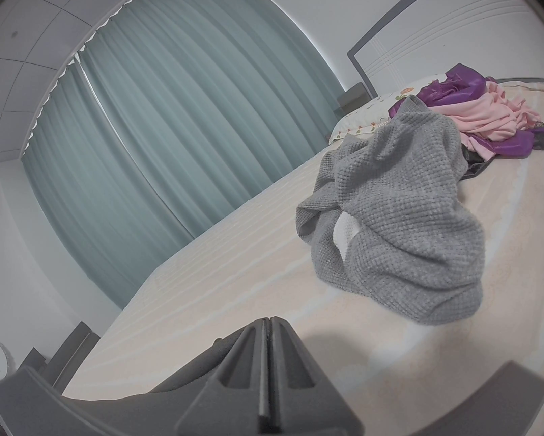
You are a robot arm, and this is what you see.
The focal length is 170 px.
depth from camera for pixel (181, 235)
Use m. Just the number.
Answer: 1.379
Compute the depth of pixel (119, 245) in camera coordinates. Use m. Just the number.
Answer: 1.363
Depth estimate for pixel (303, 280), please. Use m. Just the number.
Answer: 0.191
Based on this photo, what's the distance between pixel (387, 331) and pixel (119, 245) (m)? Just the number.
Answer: 2.045
